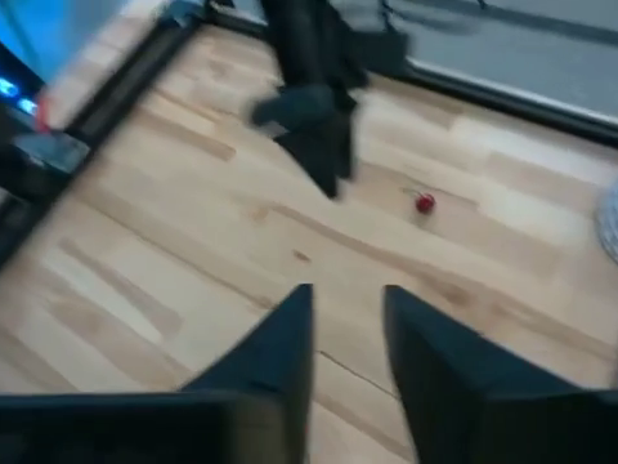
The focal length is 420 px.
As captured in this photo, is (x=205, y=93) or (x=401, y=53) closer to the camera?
(x=401, y=53)

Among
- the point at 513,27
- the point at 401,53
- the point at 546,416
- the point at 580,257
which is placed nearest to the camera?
the point at 546,416

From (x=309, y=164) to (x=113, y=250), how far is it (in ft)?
1.136

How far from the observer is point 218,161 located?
1.904ft

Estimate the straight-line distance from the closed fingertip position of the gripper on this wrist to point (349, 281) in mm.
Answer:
367

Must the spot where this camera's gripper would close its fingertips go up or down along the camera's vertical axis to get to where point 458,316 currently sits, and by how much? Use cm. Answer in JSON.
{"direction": "down", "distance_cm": 7.0}

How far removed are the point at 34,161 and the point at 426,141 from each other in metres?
0.529

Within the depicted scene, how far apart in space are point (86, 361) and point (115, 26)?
0.580 m

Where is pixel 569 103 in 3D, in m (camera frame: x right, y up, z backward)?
(0.314, 0.154, -0.494)

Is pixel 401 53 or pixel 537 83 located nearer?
pixel 401 53

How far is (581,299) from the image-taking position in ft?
1.357

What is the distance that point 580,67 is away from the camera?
158.2cm

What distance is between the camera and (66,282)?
55.3 centimetres

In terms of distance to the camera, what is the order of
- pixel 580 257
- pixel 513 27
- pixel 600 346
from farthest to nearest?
pixel 513 27 → pixel 580 257 → pixel 600 346

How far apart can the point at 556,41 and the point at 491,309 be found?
66.72 inches

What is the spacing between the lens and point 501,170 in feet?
1.596

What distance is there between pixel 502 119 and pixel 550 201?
0.122m

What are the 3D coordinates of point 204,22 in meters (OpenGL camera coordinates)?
(-0.176, 0.351, -0.702)

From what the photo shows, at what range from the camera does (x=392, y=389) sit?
419mm

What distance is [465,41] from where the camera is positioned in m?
1.740

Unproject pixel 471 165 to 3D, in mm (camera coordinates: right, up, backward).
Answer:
(195, 79, -497)

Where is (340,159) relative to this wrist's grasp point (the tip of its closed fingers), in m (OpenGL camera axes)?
(0.017, 0.086, -0.284)

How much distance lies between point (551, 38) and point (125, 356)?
1.920m

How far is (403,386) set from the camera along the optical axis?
0.090 m

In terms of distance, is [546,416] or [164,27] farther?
[164,27]

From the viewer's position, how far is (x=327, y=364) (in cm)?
44.2

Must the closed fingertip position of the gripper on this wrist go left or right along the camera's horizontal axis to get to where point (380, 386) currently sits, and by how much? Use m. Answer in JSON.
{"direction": "right", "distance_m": 0.059}
